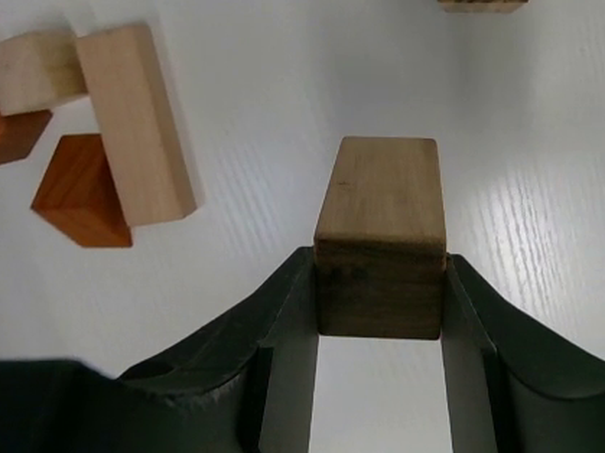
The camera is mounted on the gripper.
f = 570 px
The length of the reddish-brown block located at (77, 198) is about 5 cm.
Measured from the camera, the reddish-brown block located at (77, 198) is 26 cm away.
